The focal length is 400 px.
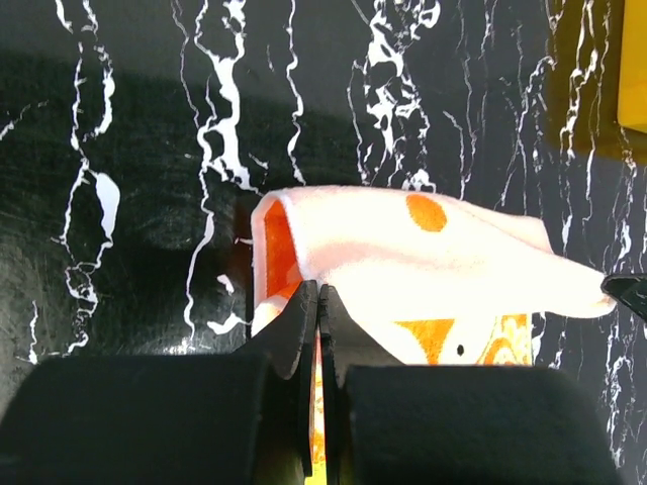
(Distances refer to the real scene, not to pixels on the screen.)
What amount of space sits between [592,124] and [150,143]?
396 millimetres

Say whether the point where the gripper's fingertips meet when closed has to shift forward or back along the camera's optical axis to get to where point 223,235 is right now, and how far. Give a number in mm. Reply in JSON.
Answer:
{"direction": "forward", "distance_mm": 43}

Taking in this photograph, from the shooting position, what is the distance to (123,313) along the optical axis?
0.561ft

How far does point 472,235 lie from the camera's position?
0.22 metres

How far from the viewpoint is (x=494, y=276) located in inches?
8.29

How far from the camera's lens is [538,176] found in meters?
0.33

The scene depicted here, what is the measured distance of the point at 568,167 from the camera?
35.4 centimetres

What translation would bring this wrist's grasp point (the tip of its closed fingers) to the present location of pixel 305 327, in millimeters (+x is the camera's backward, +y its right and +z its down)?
(50, -3, 1)

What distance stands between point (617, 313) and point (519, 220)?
24.6cm

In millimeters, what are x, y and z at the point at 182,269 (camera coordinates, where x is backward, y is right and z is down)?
(-183, -66, 11)

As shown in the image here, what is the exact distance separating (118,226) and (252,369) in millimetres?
156

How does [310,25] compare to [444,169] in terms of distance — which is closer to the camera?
[310,25]

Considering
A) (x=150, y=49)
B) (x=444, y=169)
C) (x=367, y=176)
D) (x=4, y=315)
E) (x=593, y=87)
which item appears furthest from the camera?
(x=593, y=87)

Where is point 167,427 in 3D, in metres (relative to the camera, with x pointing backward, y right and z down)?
(-0.031, -0.012, 0.014)

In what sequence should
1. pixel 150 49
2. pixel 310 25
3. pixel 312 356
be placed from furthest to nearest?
pixel 310 25
pixel 150 49
pixel 312 356

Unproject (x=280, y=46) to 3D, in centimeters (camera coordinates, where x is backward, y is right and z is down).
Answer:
(-20.1, -2.3, -10.2)

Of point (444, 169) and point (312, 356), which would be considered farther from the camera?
point (444, 169)

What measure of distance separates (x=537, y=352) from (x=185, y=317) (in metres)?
0.31

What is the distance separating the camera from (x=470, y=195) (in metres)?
0.29

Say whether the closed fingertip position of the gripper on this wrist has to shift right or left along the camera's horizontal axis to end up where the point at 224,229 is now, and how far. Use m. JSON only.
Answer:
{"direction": "left", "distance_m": 0.047}

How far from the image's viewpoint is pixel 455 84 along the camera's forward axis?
0.27 m

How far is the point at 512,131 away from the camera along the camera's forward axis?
307 mm

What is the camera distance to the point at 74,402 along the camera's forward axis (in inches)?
1.25

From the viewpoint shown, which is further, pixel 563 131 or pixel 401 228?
pixel 563 131

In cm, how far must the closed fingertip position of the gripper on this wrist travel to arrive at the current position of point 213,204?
7.6

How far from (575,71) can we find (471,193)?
0.18m

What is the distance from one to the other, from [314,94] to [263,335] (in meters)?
0.16
